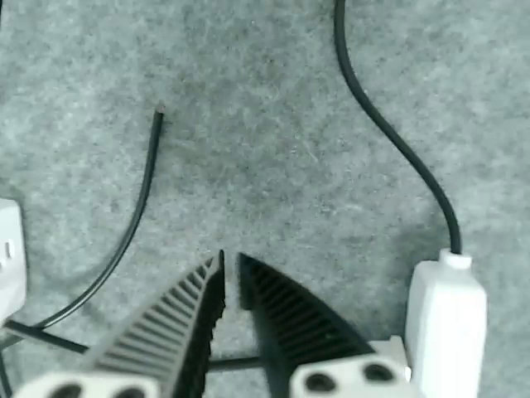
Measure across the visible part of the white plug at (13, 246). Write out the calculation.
Real size ≈ 4.8 cm
Edge pixels: (13, 201), (13, 313)
Apparent size = 313 − 201 = 112 px
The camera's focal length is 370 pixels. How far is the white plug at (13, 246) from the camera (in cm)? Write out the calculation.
Distance from the camera = focal length × real size ÷ apparent size = 370 × 4.8 ÷ 112 = 15.9 cm
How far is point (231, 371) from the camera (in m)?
0.168
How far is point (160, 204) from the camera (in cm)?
15.7
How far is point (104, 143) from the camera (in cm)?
15.4
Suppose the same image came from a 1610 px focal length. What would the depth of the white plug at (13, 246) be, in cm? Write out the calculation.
Distance from the camera = focal length × real size ÷ apparent size = 1610 × 4.8 ÷ 112 = 69.0 cm
